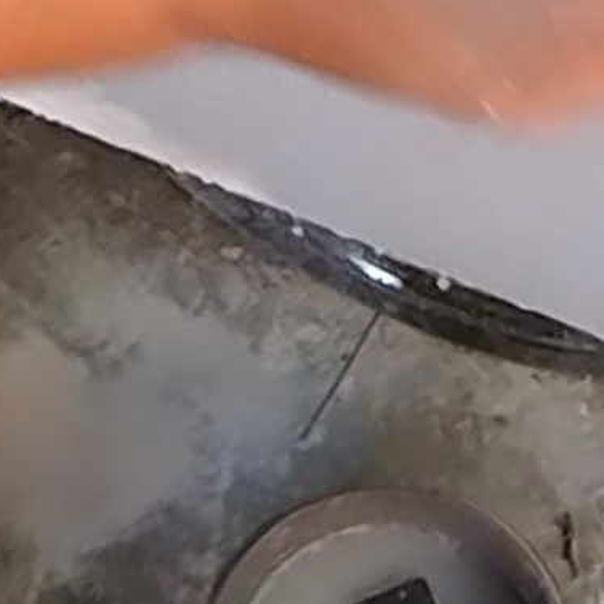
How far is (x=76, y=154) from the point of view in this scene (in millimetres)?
1177

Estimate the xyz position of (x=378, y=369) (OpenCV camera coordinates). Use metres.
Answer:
(0.069, 0.060, 1.067)

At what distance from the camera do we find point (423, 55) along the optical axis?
0.363 meters

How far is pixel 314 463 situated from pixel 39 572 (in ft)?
0.790

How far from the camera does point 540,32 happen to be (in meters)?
0.357

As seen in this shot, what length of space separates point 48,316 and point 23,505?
0.171 meters

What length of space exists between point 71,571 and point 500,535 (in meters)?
0.411

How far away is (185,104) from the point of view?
0.659 m

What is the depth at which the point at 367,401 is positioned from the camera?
1057 millimetres

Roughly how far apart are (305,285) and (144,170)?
0.653 ft

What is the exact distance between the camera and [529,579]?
29.06 inches

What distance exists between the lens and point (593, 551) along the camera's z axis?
3.158 ft

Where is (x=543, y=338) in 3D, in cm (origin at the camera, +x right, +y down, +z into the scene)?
(19.1, 2.9, 93.7)

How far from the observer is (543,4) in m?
0.356

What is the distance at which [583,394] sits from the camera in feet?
3.396

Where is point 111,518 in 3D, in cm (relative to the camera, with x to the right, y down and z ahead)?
(-15.9, 18.2, 102.5)
